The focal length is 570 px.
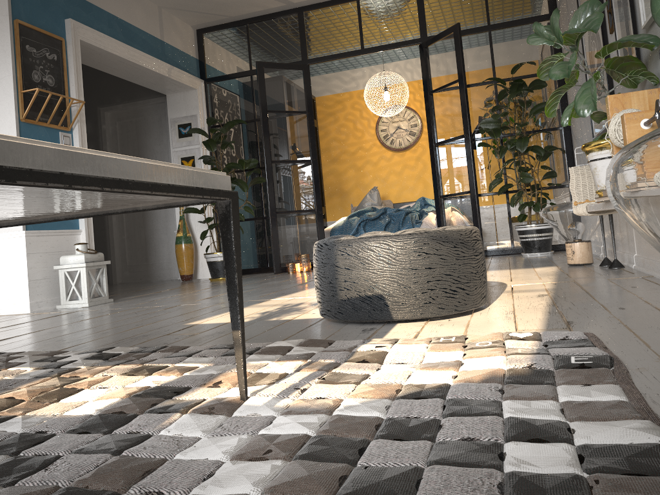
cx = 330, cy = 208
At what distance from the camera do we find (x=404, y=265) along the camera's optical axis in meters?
2.11

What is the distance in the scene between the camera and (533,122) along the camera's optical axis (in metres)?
5.77

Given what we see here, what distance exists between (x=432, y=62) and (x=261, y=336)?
4.53m

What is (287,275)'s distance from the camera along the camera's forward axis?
578 centimetres

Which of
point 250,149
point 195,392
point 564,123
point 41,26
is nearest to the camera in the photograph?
point 195,392

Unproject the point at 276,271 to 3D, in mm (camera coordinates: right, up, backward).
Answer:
(-572, -665, -6066)

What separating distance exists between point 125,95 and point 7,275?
3.70 metres

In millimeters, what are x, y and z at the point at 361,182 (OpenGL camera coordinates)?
(504, 408, -9016)

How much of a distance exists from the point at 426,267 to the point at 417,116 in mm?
6894

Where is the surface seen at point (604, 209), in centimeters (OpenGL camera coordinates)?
(118, 0, -246)

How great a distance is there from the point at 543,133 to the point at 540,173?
0.40 metres

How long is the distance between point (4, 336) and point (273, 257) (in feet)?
11.1

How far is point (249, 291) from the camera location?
14.1 ft

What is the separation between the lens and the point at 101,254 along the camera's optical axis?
4425 mm

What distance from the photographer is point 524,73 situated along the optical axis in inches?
228

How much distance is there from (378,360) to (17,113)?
3771 millimetres

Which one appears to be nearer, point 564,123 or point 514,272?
point 564,123

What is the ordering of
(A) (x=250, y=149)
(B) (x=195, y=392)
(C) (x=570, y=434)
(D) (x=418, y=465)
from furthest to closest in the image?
(A) (x=250, y=149) > (B) (x=195, y=392) > (C) (x=570, y=434) > (D) (x=418, y=465)

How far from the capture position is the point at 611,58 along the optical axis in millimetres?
2686

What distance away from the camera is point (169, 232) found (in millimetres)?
7226

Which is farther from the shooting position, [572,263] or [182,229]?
[182,229]

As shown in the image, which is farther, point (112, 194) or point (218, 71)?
point (218, 71)

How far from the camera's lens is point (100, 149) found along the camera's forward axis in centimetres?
741
